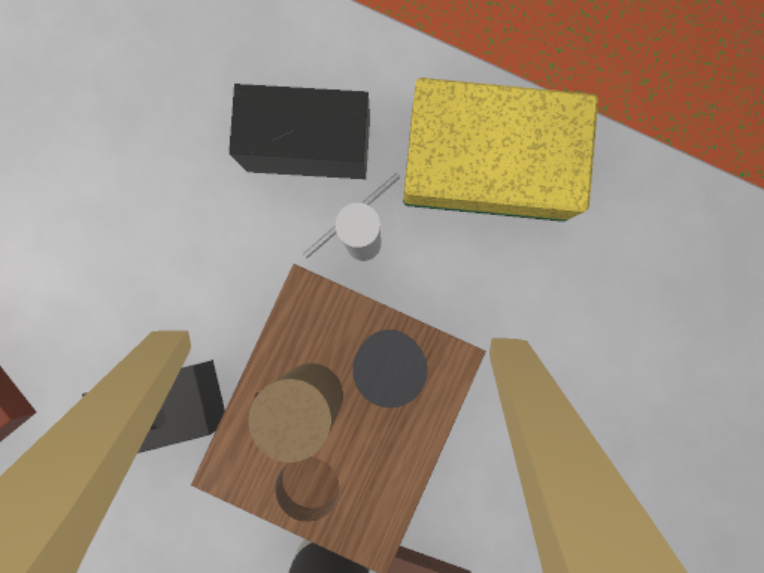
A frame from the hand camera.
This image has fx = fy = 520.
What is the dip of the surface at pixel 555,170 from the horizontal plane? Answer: Approximately 0 degrees
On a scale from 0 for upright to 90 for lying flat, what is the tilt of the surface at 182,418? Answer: Approximately 90 degrees
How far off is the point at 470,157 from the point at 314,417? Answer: Approximately 16.3 centimeters
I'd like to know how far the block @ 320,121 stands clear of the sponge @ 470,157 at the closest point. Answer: Approximately 2.4 centimeters
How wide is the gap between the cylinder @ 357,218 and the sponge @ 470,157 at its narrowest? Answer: Approximately 2.4 centimeters
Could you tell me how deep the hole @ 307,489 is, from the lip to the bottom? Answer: Approximately 1.8 centimeters
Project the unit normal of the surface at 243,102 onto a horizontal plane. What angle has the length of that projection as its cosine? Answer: Approximately 90 degrees
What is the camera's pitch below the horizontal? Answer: Approximately 87 degrees
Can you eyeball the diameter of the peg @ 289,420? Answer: Approximately 3.2 centimeters
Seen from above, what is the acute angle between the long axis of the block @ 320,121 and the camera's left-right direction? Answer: Approximately 4 degrees
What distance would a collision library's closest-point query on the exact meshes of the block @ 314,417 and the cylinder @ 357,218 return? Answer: Approximately 1.8 centimeters
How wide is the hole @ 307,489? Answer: Approximately 3.2 centimeters
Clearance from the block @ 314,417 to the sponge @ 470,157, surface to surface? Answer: Approximately 6.0 centimeters
